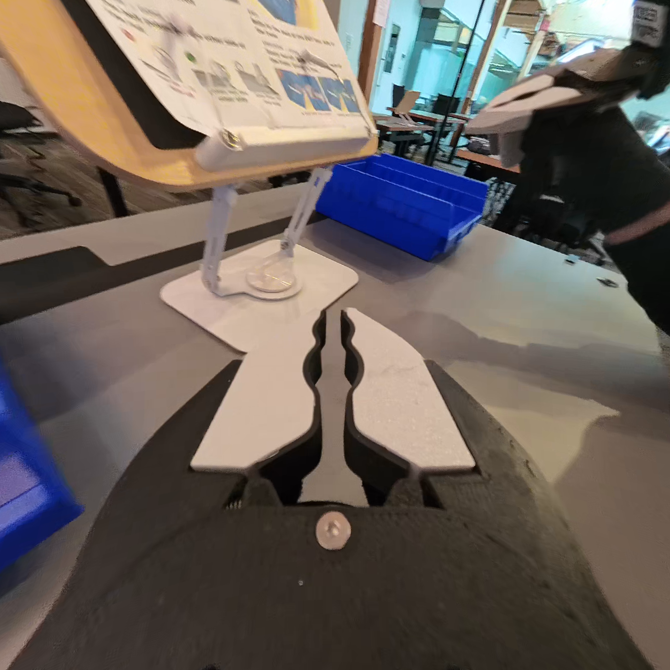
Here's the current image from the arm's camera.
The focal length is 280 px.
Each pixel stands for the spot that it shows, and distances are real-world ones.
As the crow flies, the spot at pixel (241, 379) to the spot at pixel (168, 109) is 16.9cm.
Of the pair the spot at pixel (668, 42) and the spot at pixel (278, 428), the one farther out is the spot at pixel (668, 42).
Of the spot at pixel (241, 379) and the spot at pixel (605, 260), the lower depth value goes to the spot at pixel (241, 379).
